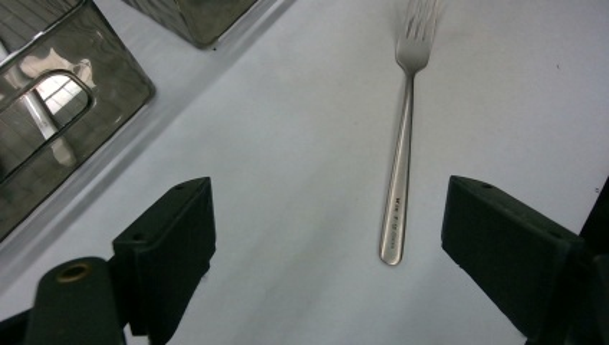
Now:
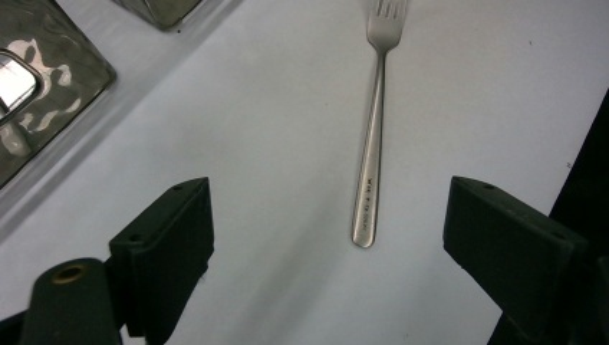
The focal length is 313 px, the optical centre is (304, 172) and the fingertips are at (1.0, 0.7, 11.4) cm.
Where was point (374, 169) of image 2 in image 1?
[402, 189]
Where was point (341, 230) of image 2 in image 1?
[368, 247]
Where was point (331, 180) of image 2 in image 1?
[358, 197]
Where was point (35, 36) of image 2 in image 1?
[89, 57]
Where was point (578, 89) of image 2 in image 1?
[607, 114]
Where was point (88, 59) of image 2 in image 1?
[133, 77]
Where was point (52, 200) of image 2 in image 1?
[94, 208]
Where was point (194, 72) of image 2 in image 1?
[229, 89]
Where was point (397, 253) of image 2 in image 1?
[423, 272]
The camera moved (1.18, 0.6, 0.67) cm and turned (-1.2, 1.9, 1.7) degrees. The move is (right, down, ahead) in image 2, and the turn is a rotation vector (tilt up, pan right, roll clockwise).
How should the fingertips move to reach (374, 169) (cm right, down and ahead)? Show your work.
Same point in image 1: (402, 189)
Lens distortion: small
Without the rotation = (402, 189) rotated by (1.2, -1.9, -1.7) degrees = (391, 180)
Parallax in x = 391 - 374 = 17 px
Pixels from centre = 391 - 304 = 87 px
Depth = (focal length * move right - pixels from centre * move ahead) / parallax = (313 * 1.18 - 87 * 0.67) / 17 = (369.34 - 58.29) / 17 = 311.05 / 17 = 18.3 cm
Right of the camera = (x - centre x) * depth / focal length = (374 - 304) * 18.3 / 313 = 4.1 cm
Down from the camera = (y - centre y) * depth / focal length = (169 - 172) * 18.3 / 313 = -0.2 cm
From the fingertips = (right, down, depth) - fingertips = (4.1, -0.2, 18.3) - (1.0, 0.7, 11.4) = (3.1, -0.9, 6.9) cm
If I closed now, would that point be between the fingertips? no
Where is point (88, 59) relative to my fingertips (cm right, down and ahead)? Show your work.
Same point in image 1: (133, 77)
Lens distortion: small
Without the rotation = (133, 77) rotated by (1.2, -1.9, -1.7) degrees = (115, 73)
Parallax in x = 115 - 88 = 27 px
Pixels from centre = 115 - 304 = -189 px
Depth = (focal length * move right - pixels from centre * move ahead) / parallax = (313 * 1.18 - (-189) * 0.67) / 27 = (369.34 - (-126.63)) / 27 = 495.97 / 27 = 18.4 cm
Right of the camera ~ -12.9 cm
Down from the camera ~ -6.7 cm
From the fingertips = (right, down, depth) - fingertips = (-12.9, -6.7, 18.4) - (1.0, 0.7, 11.4) = (-13.9, -7.4, 7.0) cm
If I closed now, would that point be between the fingertips? no
